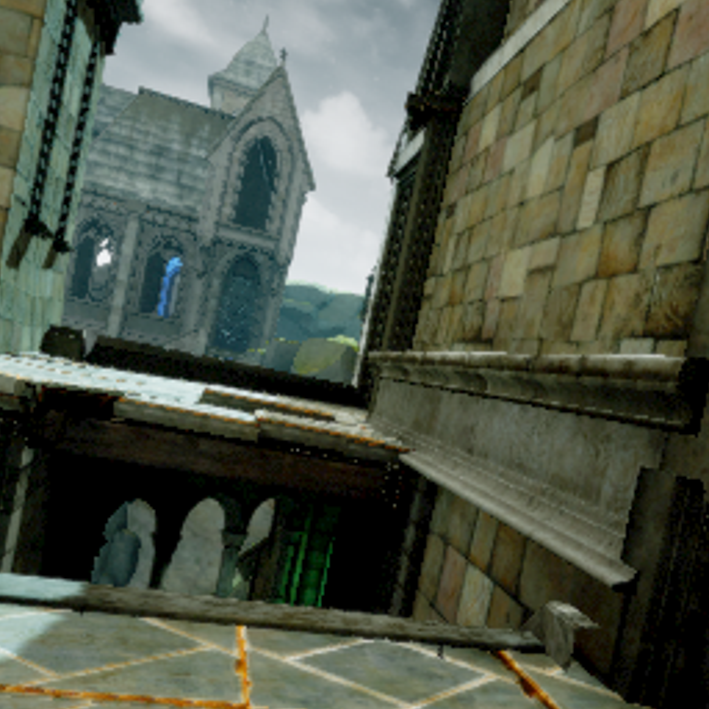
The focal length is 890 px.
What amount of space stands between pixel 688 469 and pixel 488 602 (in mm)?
1888

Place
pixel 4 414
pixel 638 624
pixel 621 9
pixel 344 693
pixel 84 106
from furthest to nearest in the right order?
pixel 84 106 → pixel 4 414 → pixel 621 9 → pixel 638 624 → pixel 344 693

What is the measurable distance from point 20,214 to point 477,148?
4372 millimetres

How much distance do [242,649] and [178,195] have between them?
48.2 m

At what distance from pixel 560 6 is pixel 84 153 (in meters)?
6.48

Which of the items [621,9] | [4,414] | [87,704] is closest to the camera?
[87,704]

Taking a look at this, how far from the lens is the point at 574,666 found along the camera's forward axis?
3483 mm

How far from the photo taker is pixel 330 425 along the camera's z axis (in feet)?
26.7

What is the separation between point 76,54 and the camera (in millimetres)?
10474

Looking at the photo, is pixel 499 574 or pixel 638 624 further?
pixel 499 574

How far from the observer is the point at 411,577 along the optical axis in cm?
639

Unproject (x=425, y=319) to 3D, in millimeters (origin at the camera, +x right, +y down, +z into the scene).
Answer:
(864, -369, 10318)

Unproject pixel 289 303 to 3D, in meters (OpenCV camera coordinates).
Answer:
(-4.05, -3.37, 67.20)

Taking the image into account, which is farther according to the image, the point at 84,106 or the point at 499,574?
the point at 84,106

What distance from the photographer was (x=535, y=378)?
4.83 metres

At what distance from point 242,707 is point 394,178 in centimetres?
1345

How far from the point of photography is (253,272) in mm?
57091

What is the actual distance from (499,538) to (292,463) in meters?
2.83

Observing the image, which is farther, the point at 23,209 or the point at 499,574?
the point at 23,209

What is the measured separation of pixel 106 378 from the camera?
883 centimetres

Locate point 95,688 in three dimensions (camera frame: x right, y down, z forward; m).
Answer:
(-0.71, 0.96, 2.64)

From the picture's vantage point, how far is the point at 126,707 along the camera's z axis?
256cm

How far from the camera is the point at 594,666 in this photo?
339 cm
